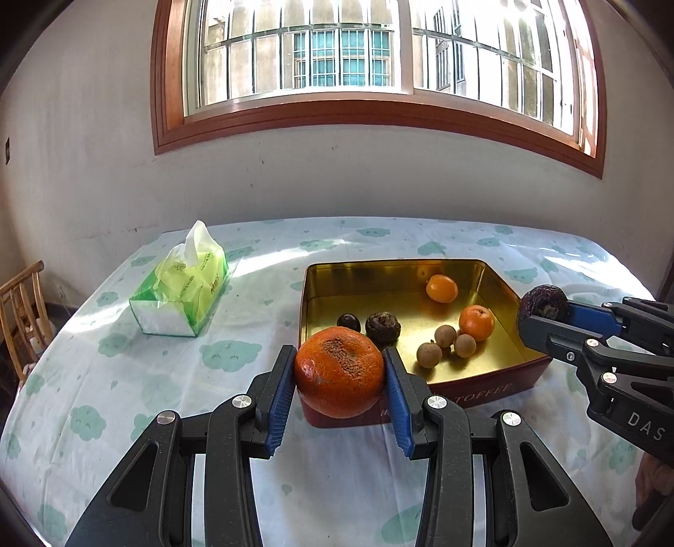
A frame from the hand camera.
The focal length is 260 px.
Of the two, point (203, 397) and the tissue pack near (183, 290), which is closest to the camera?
The nearer one is point (203, 397).
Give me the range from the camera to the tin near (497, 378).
It's roughly 16.7 centimeters from the lens.
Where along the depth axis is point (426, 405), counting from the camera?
Close to 7.7 centimeters.
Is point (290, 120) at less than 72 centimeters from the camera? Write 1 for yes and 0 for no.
1
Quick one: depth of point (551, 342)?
The camera is 9.7 centimeters from point (551, 342).
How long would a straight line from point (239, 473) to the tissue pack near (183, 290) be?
Just about 26.4 centimeters.
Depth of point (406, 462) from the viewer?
Its depth is about 15.6 centimeters.
